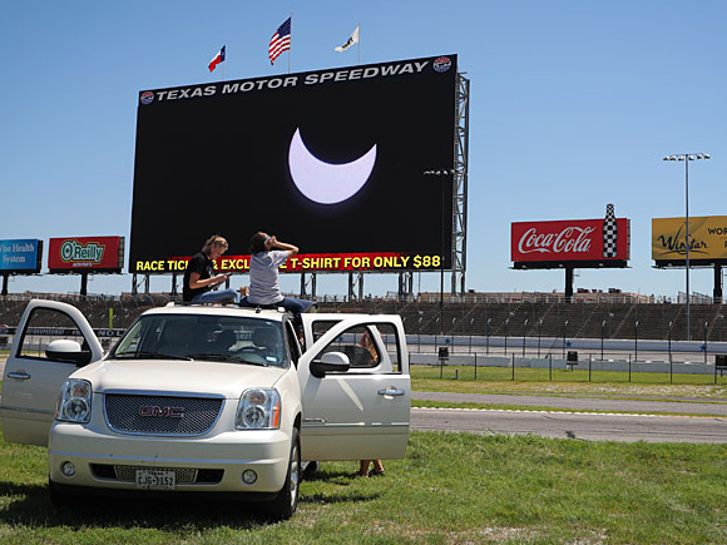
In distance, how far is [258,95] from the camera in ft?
211

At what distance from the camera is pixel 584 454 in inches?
428

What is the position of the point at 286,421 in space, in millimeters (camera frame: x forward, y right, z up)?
(6479, -609, -1178)

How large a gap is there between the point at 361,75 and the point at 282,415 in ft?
186

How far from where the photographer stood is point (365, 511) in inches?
276

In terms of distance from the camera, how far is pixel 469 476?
8.90 m

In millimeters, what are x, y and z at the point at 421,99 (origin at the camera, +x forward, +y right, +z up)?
(57847, 4138, 12288)

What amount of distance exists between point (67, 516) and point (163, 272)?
5984 centimetres

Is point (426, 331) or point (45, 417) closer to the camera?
point (45, 417)

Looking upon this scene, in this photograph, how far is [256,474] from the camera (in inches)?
241

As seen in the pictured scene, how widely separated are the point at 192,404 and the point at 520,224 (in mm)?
72605

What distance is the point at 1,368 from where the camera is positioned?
31813 mm

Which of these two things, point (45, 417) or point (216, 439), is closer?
point (216, 439)

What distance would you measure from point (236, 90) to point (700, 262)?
145 feet

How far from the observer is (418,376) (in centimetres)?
3497

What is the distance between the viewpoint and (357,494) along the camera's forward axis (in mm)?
7815

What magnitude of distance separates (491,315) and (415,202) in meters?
16.3

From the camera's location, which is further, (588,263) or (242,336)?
(588,263)

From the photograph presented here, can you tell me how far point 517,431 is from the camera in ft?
47.4

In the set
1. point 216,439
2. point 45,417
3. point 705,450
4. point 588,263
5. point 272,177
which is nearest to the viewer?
point 216,439

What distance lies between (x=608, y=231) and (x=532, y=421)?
59496 millimetres

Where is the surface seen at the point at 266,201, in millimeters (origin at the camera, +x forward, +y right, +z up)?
(61036, -7253, 5338)

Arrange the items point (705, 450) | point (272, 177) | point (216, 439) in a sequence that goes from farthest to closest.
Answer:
1. point (272, 177)
2. point (705, 450)
3. point (216, 439)
